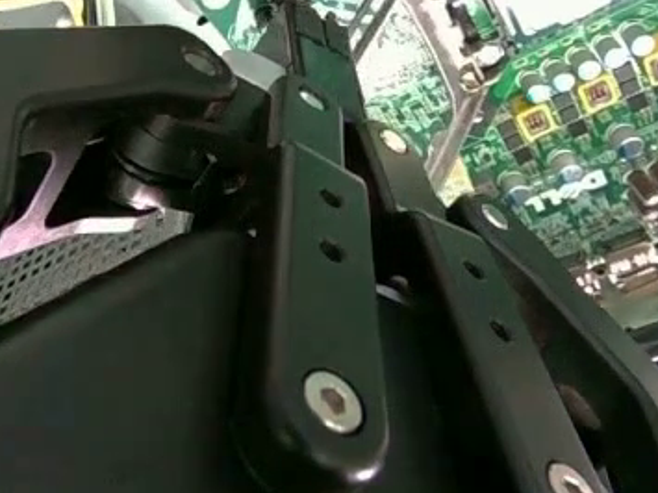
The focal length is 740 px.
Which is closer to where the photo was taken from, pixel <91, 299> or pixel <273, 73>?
Pixel <91, 299>.

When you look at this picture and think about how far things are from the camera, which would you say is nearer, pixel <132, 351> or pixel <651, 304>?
Pixel <132, 351>.

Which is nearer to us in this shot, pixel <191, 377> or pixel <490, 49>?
Pixel <191, 377>.

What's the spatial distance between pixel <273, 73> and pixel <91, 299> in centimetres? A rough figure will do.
8 cm.

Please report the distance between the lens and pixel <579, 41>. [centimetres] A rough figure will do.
21 cm.

